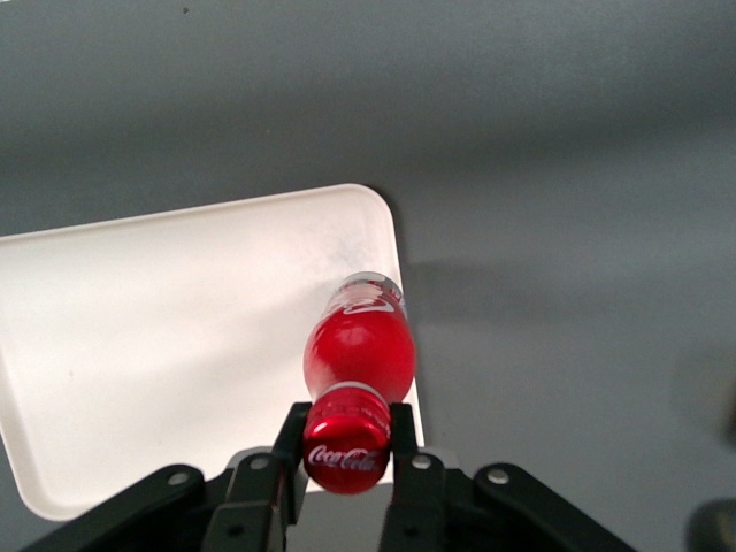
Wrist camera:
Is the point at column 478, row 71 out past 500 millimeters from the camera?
no

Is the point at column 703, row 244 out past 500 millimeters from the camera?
no

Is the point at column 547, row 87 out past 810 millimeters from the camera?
no

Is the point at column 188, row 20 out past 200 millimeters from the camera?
yes

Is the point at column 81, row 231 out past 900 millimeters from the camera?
no

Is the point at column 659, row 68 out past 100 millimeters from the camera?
yes

